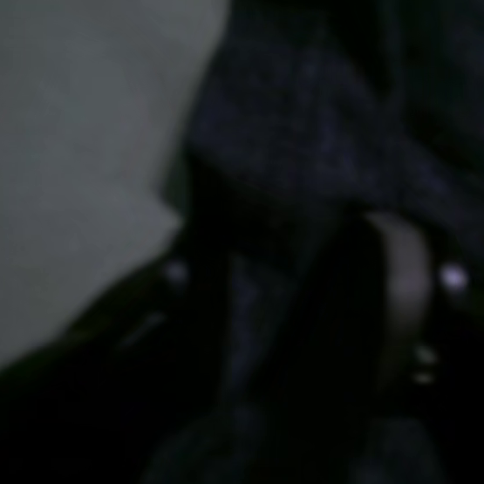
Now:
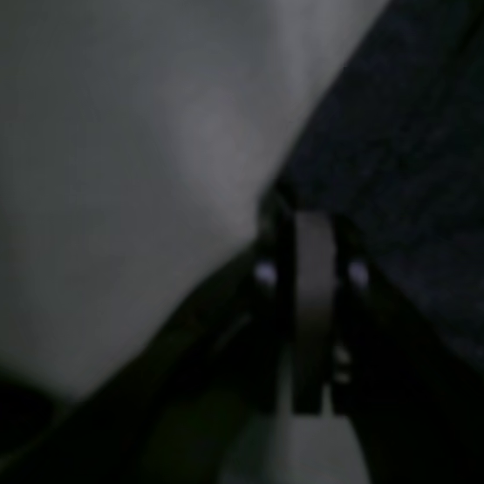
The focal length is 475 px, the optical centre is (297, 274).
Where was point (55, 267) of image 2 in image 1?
out of view
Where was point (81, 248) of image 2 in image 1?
out of view
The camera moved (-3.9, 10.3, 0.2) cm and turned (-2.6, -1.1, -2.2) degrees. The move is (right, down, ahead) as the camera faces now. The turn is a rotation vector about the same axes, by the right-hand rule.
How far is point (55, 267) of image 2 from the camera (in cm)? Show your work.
In image 1: out of view, so can't triangulate
Depth by eye ~ 11.8 cm
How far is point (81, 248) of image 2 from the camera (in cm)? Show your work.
In image 1: out of view, so can't triangulate
Depth by eye ~ 11.8 cm
